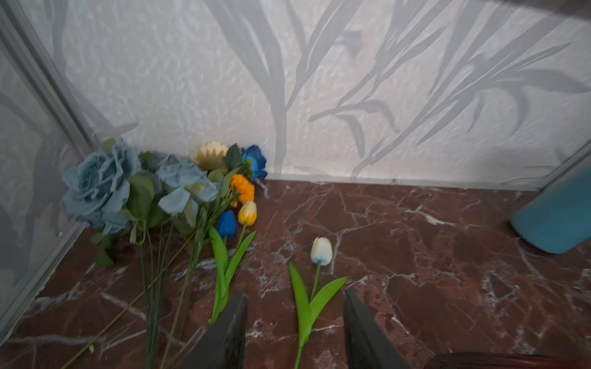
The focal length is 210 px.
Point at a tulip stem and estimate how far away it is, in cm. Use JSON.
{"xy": [319, 264], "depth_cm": 34.4}
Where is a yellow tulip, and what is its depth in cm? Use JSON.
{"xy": [247, 214], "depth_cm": 37.3}
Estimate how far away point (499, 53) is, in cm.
38.9
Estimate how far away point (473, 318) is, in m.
0.33
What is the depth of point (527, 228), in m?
0.45
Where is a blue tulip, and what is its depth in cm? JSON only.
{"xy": [226, 223], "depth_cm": 35.2}
